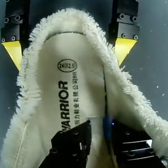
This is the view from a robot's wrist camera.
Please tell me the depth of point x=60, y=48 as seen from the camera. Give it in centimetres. Close to 9.8 cm.
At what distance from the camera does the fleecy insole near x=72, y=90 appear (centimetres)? Maybe 10.4 cm.
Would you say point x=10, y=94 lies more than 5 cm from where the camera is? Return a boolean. True
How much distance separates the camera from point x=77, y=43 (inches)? That's 3.8 in.
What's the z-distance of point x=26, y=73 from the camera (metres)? Estimated at 0.092 m.
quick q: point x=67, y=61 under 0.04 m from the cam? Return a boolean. False
